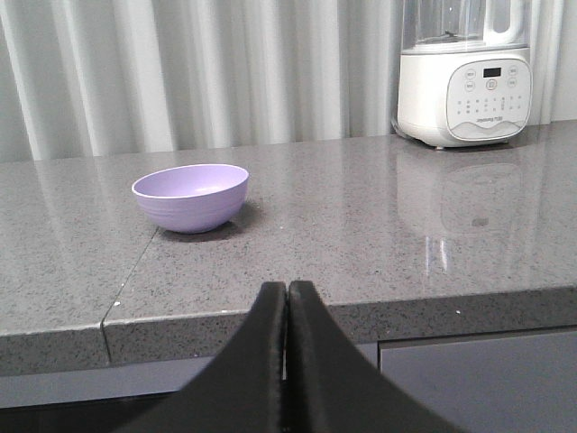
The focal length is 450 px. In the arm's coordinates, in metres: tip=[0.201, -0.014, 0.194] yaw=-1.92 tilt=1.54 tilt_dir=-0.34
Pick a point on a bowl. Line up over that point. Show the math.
Bowl: at (189, 198)
Where the gripper would land: below the picture
Gap right in the picture ≈ -0.106 m
Gap up in the picture ≈ 0.336 m
Picture right, in the arm's axes = (cos(yaw), sin(yaw)) = (cos(-1.92), sin(-1.92)) = (-0.342, -0.940)
Picture up, in the arm's axes = (-sin(yaw), cos(yaw)) = (0.940, -0.342)
Move = gap right × picture right + gap up × picture up = -0.106 × (-0.342, -0.940) + 0.336 × (0.940, -0.342) = (0.352, -0.015) m
Target = tip + move = (0.201, -0.014) + (0.352, -0.015) = (0.553, -0.029) m
Length of the move = √(0.352² + (-0.015)²) = 0.352 m
Lined up before the move (within 0.02 m)? 0.352 ≥ 0.02, so no
